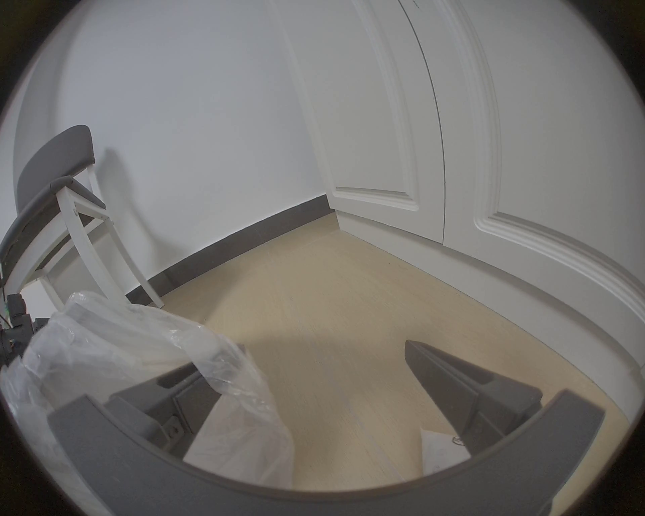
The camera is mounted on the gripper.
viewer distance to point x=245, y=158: 568 millimetres
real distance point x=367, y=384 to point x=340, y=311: 140 millimetres
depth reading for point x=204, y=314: 406 millimetres
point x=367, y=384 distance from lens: 192 millimetres
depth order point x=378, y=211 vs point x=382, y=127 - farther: point x=378, y=211
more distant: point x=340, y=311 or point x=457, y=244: point x=340, y=311
